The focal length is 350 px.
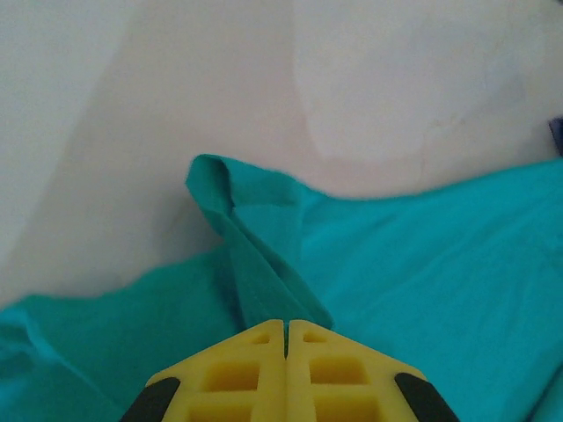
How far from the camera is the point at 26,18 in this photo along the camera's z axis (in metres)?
0.181

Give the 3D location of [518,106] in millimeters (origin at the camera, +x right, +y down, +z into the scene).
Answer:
(290, -127, 419)

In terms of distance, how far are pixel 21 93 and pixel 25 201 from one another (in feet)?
0.184

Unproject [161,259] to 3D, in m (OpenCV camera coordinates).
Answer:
(-0.066, 0.027, 0.188)

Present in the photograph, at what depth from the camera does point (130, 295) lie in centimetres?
17.3

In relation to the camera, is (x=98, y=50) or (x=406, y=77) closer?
(x=98, y=50)

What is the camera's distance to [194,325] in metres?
0.180

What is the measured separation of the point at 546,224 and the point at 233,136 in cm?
36.9

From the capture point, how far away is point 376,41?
1.031ft

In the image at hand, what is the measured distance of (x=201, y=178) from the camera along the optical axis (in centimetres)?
19.6

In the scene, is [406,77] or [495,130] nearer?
[406,77]

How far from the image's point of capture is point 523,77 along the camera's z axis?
1.450 feet

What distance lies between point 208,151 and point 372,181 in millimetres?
134

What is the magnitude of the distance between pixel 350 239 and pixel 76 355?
7.00 inches

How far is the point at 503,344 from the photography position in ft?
1.008

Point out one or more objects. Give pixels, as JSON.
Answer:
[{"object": "teal cloth", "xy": [255, 264]}]

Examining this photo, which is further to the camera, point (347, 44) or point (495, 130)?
point (495, 130)

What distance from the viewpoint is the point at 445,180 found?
32.0 cm
